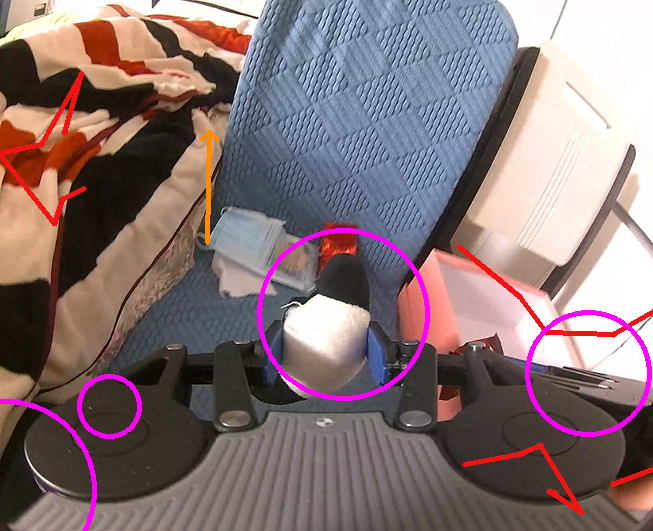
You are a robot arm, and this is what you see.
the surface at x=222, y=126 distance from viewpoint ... 457 millimeters
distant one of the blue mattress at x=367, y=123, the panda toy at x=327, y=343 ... the blue mattress
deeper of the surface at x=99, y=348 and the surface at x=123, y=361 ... the surface at x=123, y=361
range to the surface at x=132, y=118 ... 339 millimeters
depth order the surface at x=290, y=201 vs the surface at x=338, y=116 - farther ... the surface at x=290, y=201
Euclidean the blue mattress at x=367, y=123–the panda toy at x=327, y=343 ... 351 millimeters
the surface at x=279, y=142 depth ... 422 millimeters
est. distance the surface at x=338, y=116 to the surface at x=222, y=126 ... 200 millimeters
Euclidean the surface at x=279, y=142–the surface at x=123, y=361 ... 361 millimeters
